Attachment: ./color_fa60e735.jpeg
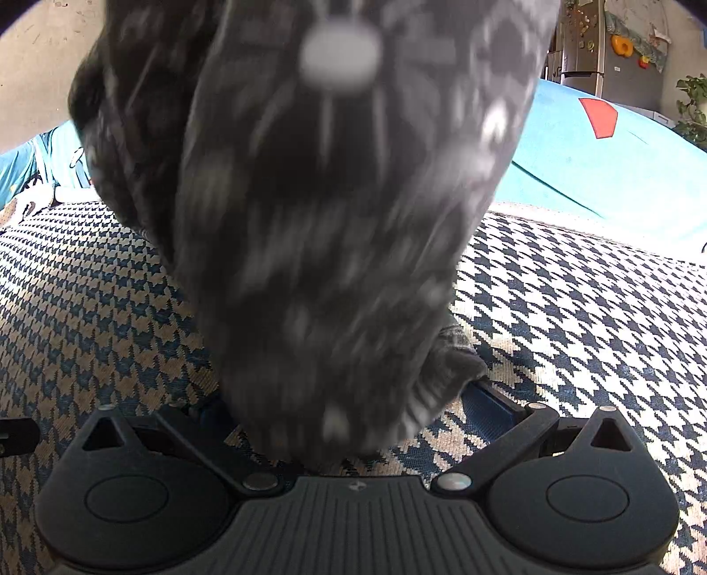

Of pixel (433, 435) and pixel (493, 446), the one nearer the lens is pixel (493, 446).
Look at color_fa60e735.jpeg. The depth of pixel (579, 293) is 19.6 cm.
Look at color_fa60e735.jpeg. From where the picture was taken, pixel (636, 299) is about 19.3 cm away.
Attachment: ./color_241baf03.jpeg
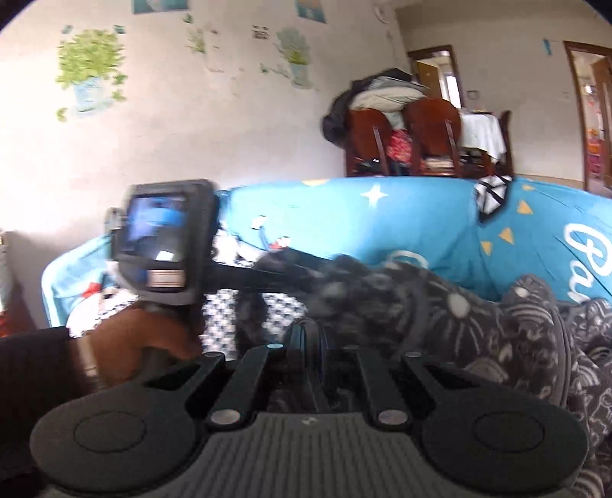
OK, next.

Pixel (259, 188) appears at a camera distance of 73.2 cm.
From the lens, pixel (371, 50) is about 199.9 cm away.
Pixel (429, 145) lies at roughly 143.0 cm from the camera.
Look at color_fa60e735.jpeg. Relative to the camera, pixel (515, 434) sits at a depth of 7.1 cm.
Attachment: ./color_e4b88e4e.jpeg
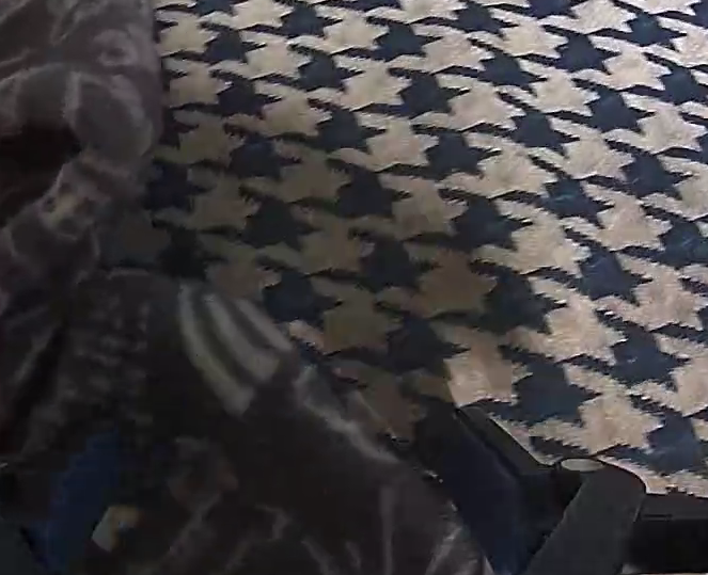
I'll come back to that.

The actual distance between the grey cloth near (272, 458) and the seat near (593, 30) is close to 15.1 cm.
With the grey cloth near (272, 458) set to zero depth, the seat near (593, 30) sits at 5.3 cm.
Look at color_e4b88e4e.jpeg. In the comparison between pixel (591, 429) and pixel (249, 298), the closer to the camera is pixel (591, 429).
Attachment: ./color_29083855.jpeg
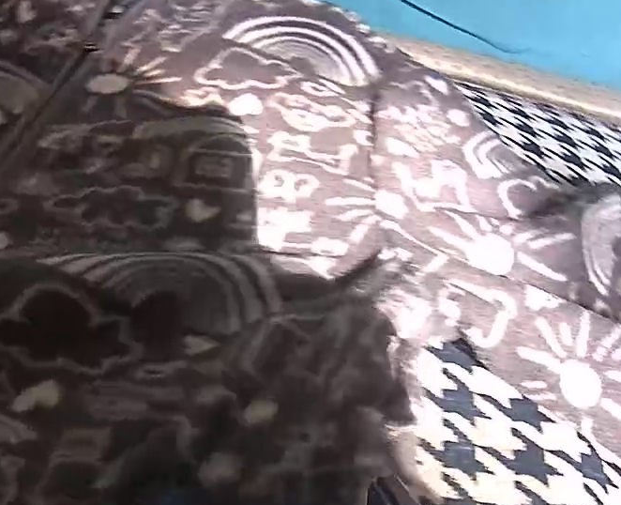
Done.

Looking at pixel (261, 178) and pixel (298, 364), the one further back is pixel (261, 178).
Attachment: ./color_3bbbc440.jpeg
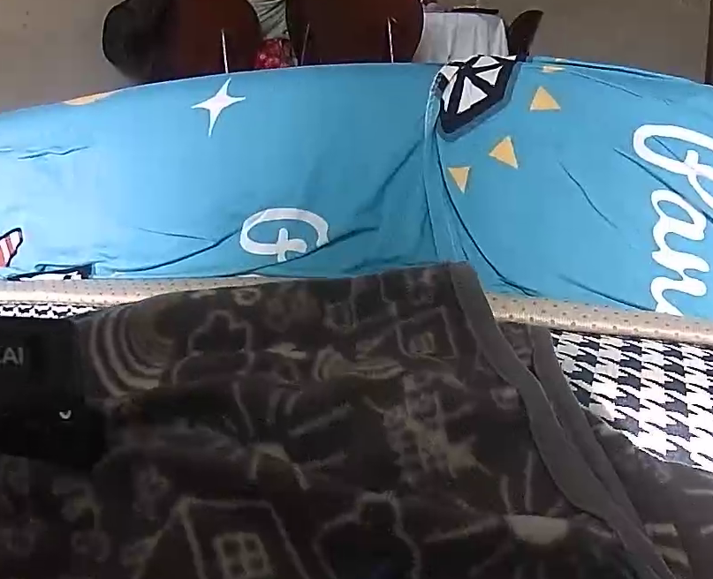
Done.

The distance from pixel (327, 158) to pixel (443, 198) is 9.4 cm.
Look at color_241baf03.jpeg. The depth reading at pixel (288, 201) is 65.2 cm.
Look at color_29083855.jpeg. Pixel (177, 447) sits 17.5 cm from the camera.
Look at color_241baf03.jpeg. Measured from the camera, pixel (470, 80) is 282.9 cm away.
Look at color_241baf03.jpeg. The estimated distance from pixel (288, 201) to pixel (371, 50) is 233.9 cm.
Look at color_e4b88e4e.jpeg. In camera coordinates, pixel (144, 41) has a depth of 18.3 cm.
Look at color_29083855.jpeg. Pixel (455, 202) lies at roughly 30.0 cm from the camera.
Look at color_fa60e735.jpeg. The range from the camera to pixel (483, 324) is 17.5 cm.
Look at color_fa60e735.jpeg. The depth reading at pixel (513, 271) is 21.5 cm.
